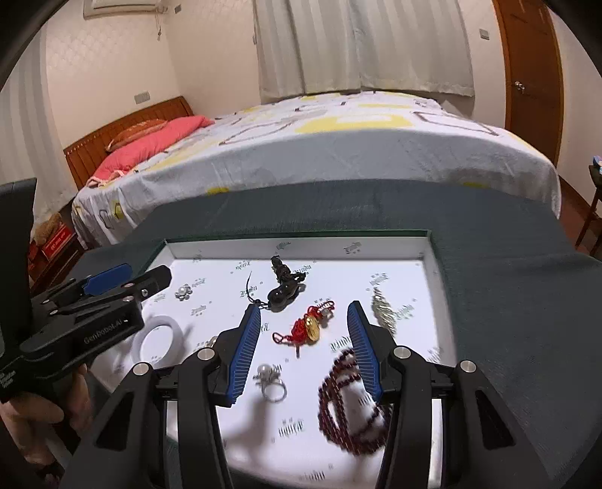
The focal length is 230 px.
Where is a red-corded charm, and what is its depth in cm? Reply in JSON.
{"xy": [306, 330], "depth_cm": 17.4}
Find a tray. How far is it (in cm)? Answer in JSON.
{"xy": [277, 444], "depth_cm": 11.7}
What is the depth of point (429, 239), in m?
0.193
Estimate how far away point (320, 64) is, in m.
1.261
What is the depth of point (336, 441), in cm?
11.2
